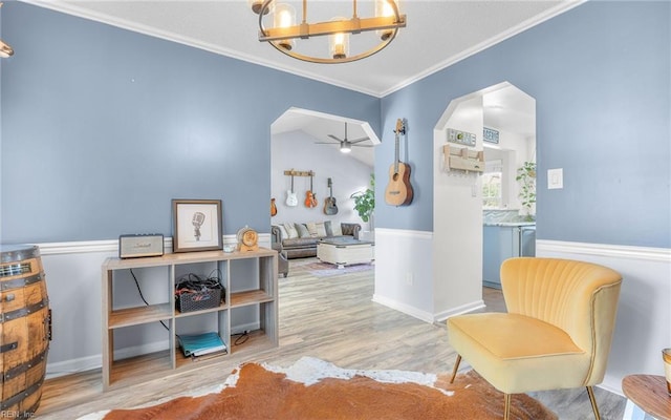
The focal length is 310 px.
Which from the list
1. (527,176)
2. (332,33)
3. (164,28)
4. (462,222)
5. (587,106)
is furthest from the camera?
(527,176)

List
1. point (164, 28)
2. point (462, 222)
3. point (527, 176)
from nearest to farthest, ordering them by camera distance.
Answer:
point (164, 28)
point (462, 222)
point (527, 176)

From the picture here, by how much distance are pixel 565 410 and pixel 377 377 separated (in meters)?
0.99

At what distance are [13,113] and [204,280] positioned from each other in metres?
1.57

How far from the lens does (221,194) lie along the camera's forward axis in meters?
2.57

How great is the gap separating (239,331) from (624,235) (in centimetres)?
275

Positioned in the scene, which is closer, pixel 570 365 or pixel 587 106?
pixel 570 365

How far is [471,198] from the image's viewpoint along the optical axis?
326 cm

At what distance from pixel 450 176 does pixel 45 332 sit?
10.5 feet

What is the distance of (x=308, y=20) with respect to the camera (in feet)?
7.13

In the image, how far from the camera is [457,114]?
314 cm

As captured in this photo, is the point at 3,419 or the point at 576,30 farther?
the point at 576,30

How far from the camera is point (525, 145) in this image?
557 centimetres

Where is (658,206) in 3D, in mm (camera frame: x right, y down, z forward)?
(1725, -20, 1655)

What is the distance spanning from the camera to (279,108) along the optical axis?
287 cm

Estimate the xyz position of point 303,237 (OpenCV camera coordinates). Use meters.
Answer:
(-0.75, 0.65, 7.29)

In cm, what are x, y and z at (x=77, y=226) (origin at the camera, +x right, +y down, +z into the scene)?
(-172, 11, 207)

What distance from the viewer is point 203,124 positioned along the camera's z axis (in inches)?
98.0

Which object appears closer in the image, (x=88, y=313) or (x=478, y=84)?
(x=88, y=313)

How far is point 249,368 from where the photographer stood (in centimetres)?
206

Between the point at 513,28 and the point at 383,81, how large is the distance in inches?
48.5

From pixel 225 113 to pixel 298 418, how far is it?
2.23 metres

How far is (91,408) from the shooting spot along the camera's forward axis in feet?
5.48
